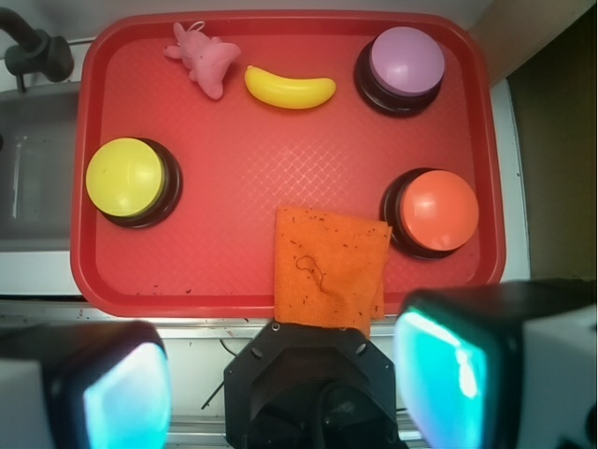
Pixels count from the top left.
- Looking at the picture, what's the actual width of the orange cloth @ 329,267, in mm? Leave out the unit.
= 99
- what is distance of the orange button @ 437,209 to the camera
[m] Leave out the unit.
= 0.266
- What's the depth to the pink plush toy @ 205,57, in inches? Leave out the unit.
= 11.2
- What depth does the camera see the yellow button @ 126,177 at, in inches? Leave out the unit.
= 10.3
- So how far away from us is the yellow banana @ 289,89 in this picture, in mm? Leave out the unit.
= 287
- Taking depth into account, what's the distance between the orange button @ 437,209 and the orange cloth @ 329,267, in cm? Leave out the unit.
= 10.8
